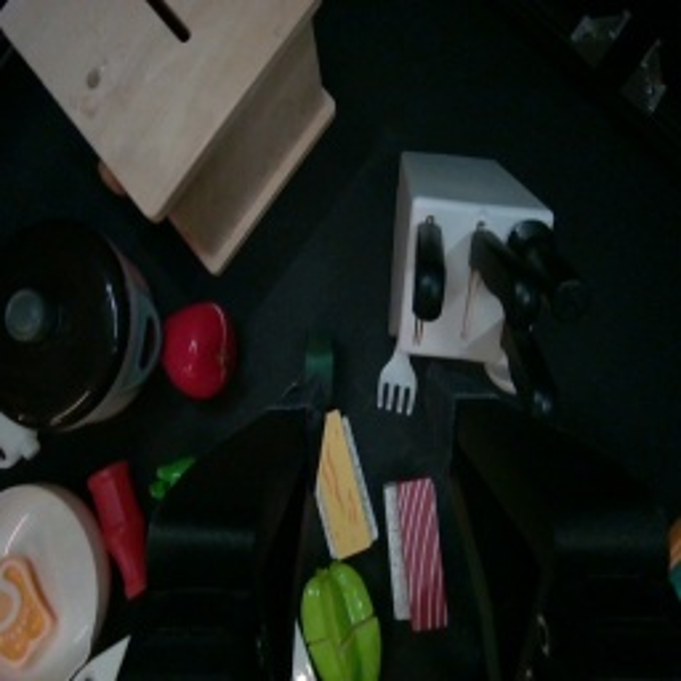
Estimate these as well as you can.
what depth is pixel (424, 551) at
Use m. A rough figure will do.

0.31 metres.

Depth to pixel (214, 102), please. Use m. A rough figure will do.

0.26 metres.

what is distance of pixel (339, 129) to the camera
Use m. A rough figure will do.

0.38 metres.

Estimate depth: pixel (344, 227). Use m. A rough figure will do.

0.37 metres.

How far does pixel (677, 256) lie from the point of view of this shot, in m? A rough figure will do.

0.35 metres.

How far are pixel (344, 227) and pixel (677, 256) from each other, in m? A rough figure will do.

0.28 metres.

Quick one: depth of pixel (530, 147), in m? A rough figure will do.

0.37 metres.

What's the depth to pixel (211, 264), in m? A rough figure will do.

0.37 metres.

